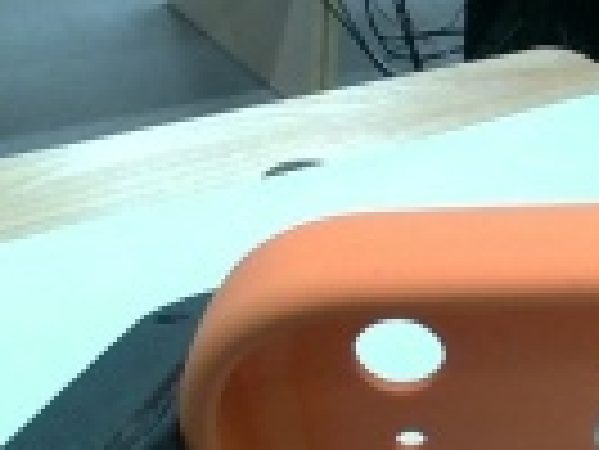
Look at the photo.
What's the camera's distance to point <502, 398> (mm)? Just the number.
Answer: 79
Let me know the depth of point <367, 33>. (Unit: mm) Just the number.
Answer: 1840
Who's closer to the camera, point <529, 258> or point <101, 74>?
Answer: point <529, 258>
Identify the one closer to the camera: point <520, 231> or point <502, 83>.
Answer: point <520, 231>
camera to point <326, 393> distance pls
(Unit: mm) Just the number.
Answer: 83
